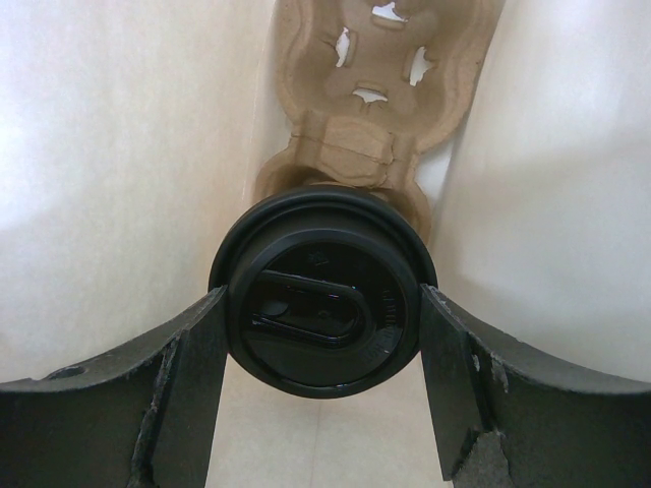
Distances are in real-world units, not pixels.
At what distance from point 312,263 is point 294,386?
0.160ft

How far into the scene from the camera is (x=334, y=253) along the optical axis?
13.6 centimetres

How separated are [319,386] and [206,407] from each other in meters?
0.053

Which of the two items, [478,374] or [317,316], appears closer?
[478,374]

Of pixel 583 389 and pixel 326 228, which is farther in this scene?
pixel 326 228

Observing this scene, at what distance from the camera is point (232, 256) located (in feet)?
0.471

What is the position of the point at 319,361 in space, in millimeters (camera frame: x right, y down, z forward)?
(-4, 43, 147)

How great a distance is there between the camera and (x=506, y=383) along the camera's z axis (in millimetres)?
72

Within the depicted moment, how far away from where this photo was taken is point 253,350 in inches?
5.63

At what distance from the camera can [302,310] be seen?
5.61 inches

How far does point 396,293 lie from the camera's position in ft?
0.460

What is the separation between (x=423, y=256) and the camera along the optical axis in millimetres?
147

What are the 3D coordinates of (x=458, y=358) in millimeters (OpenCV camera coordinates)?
(31, 28, 98)

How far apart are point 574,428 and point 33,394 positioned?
68 millimetres

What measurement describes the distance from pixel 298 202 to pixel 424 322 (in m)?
0.059

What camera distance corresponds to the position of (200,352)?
10.3cm

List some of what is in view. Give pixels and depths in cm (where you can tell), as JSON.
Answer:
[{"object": "takeout coffee", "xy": [323, 305], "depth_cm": 14.2}, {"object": "pale-walled paper bag", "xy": [122, 153]}, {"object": "pulp carrier", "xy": [371, 132]}]

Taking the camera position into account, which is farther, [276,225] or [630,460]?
[276,225]
